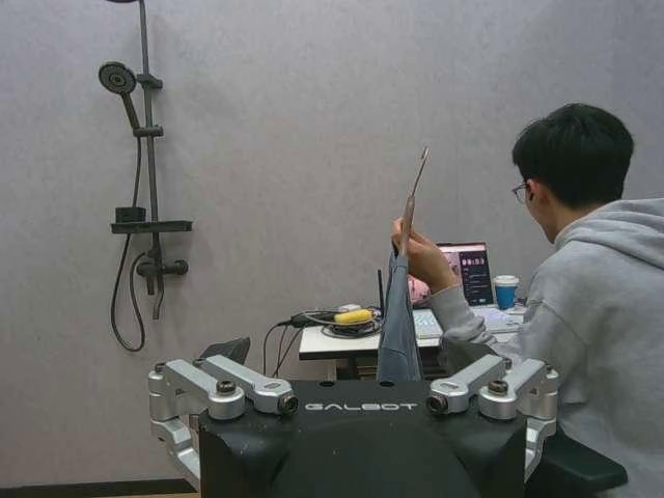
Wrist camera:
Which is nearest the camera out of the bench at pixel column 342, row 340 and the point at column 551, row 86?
bench at pixel column 342, row 340
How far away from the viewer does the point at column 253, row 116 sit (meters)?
1.595
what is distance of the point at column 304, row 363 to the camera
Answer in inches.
64.7
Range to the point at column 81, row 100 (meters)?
1.583
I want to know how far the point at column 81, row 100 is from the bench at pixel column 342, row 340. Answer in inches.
54.5
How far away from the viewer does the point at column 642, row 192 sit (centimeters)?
145.4
